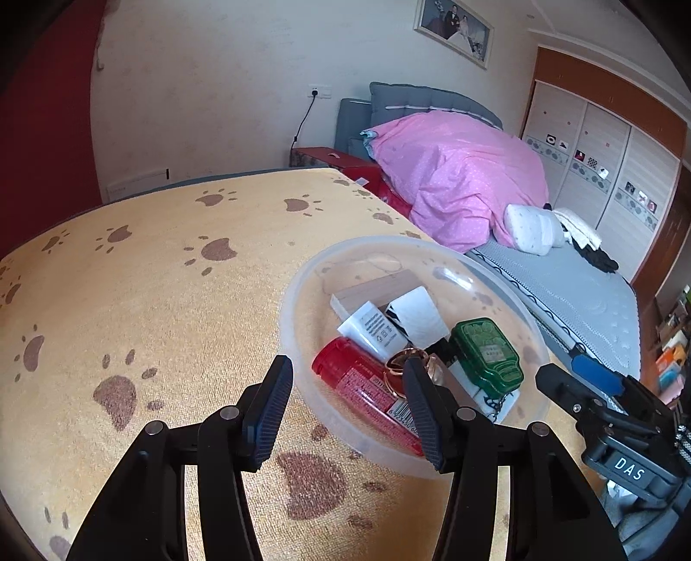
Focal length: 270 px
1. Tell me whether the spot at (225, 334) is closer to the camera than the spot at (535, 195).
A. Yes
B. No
A
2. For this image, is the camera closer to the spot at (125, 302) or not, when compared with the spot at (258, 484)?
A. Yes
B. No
B
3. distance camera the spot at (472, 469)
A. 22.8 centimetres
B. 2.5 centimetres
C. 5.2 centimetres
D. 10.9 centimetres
C
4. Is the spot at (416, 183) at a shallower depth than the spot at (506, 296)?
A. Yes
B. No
B
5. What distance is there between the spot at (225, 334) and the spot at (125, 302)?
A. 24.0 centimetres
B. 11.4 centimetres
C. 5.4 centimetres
B
